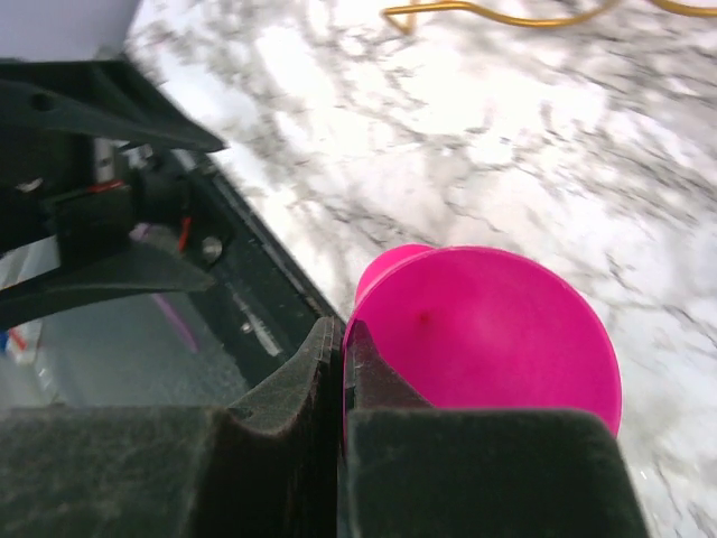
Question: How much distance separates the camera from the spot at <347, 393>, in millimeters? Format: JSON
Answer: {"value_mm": 85}

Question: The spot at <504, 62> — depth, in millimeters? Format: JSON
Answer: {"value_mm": 327}

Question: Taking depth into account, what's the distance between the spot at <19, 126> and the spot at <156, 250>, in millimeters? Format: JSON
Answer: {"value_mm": 117}

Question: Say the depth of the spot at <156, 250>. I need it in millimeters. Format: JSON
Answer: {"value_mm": 300}

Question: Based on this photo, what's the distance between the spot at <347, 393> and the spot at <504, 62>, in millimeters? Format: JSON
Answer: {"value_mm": 322}

